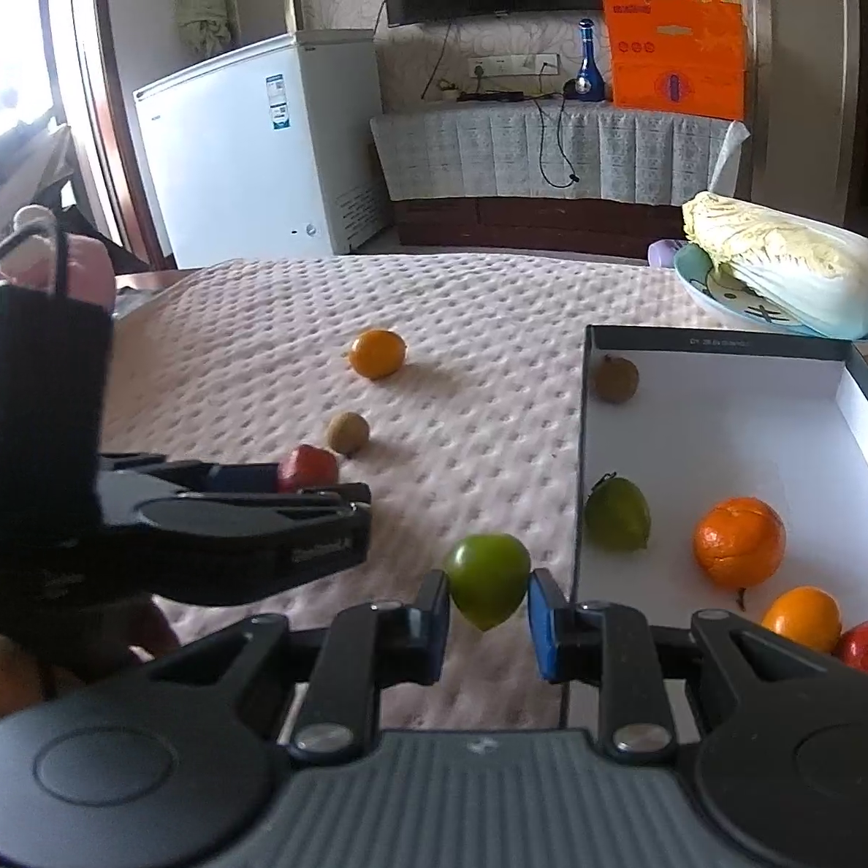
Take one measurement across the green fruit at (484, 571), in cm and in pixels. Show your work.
Actual span ≈ 2.4 cm
Endpoints: (457, 544), (518, 605)
Apparent span = sqrt((518 - 457)^2 + (605 - 544)^2) = 86 px
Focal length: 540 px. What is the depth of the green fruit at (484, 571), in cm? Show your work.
Distance = focal length * actual span / apparent span = 540 * 2.4 / 86 = 15.1 cm
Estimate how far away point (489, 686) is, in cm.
19.1
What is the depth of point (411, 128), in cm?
157.9
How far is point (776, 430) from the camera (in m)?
0.28
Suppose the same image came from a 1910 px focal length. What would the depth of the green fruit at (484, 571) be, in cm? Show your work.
Distance = focal length * actual span / apparent span = 1910 * 2.4 / 86 = 53.3 cm
